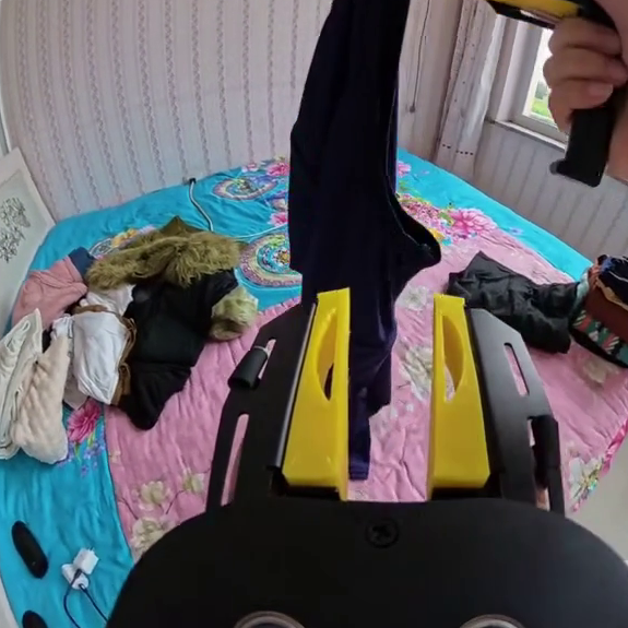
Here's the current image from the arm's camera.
> For the point at [202, 80] and the point at [405, 431], whose distance to the camera is larger?
Options: the point at [405, 431] | the point at [202, 80]
the point at [202, 80]
> closest to cam between the point at [450, 258] and the point at [508, 66]?
Options: the point at [450, 258] | the point at [508, 66]
the point at [450, 258]
> I'd like the distance from the camera to the point at [625, 516].
Options: 1.5 m | 3.1 m | 0.7 m
0.7 m
> Now find how far the point at [202, 80] is from the point at [450, 258].
Options: 2.8 m | 1.6 m | 0.9 m
1.6 m
> Calculate the distance from the point at [535, 67] to the point at [625, 516].
Options: 3.9 m | 2.8 m
2.8 m
> Compute the norm of the vector from the point at [508, 66] to the point at [471, 223].
Options: 1.4 m | 2.7 m | 0.7 m
1.4 m
> Say the depth of the point at [471, 223].
Options: 1.3 m | 0.9 m
1.3 m
> distance camera the point at [535, 67]
Options: 1.9 m | 1.3 m
1.3 m
